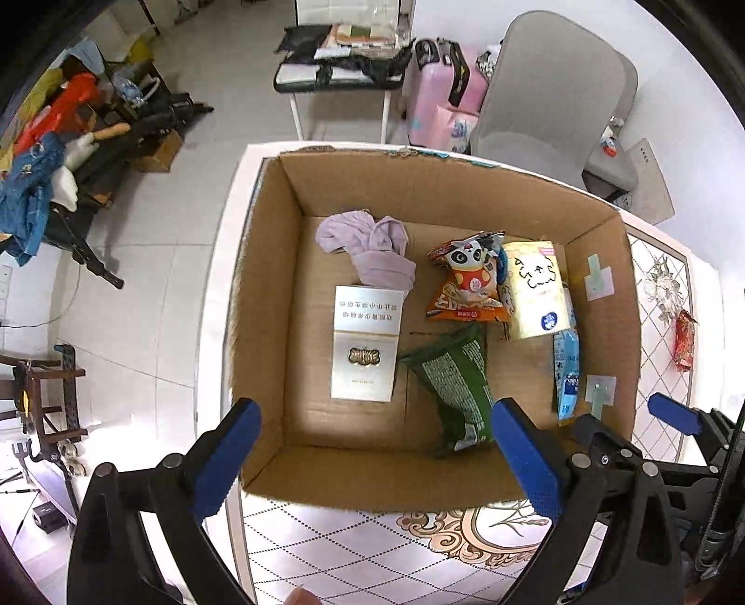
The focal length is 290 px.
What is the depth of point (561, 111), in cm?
52.0
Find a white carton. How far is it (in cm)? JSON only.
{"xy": [368, 345], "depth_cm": 24.8}
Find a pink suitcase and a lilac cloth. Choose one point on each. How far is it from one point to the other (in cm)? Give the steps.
Pink suitcase: pixel (438, 107), depth ≈ 73.9 cm
Lilac cloth: pixel (368, 247), depth ≈ 24.9 cm
Gap across the image ≈ 66.4 cm
Depth gap = 73.9 - 24.9 = 49.0 cm
Total distance = sqrt(gap across the image^2 + depth gap^2) = sqrt(66.4^2 + 49.0^2) = 82.5 cm
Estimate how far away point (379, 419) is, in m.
0.273
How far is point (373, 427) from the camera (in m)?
0.271
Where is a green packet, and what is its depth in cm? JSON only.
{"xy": [457, 382], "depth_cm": 24.1}
